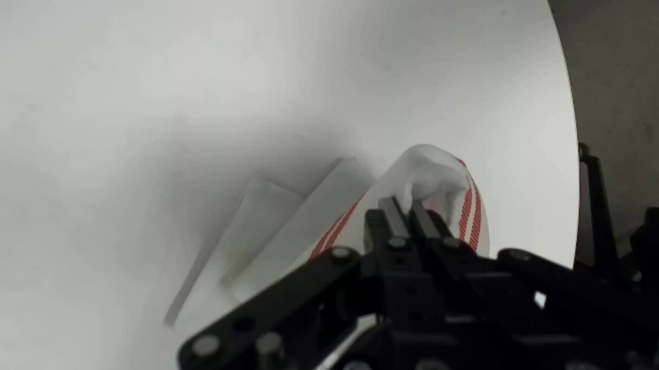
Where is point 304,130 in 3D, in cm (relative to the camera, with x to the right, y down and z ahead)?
(-2.1, -4.5, 32.9)

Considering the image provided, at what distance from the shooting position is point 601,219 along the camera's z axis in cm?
122.1

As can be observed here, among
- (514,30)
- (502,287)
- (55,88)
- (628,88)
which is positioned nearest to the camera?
(502,287)

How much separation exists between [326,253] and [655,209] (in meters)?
1.740

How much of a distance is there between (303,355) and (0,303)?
308 mm

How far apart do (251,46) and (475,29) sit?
19.7 cm

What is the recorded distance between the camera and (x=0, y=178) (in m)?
0.284

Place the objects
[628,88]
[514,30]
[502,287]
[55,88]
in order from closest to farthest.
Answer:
[502,287] → [55,88] → [514,30] → [628,88]

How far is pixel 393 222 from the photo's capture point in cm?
14.7

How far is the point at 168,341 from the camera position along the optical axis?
0.323 m

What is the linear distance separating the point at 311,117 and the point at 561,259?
28.6 centimetres

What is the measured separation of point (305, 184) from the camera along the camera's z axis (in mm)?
334

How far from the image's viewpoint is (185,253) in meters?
0.318

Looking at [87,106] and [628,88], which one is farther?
[628,88]

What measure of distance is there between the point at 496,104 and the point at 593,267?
117.8 centimetres

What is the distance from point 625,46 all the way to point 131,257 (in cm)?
164.0

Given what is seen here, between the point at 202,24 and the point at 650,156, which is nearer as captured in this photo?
the point at 202,24

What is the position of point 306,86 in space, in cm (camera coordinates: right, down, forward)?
(-1.9, -8.1, 32.5)

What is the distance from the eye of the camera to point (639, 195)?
4.685 feet

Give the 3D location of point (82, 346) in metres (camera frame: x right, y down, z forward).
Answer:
(-0.192, 0.125, 0.309)

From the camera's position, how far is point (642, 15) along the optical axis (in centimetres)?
135.5

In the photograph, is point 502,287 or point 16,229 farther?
point 16,229

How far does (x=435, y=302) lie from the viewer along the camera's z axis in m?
0.095
